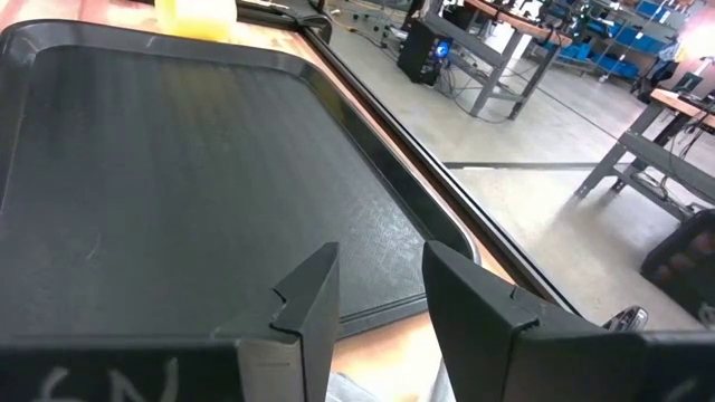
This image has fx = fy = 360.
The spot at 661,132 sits 2345 millimeters from the camera.
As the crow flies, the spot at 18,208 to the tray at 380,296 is 251 millimeters.
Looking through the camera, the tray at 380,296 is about 273 millimeters away.
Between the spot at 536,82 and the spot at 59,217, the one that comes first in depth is the spot at 59,217.
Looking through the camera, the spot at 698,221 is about 1946 millimeters away.
